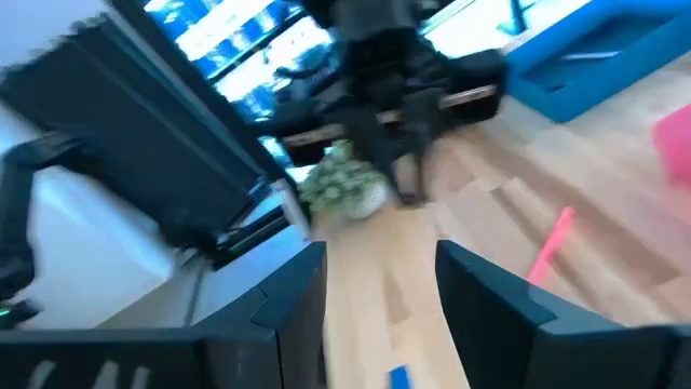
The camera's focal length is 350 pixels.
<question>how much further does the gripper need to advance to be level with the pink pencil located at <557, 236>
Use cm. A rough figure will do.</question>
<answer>29 centimetres.</answer>
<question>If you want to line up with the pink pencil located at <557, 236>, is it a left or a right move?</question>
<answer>I'm going with right.</answer>
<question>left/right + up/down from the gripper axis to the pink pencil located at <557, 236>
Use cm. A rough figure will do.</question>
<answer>Move 24 centimetres right and 14 centimetres down.</answer>
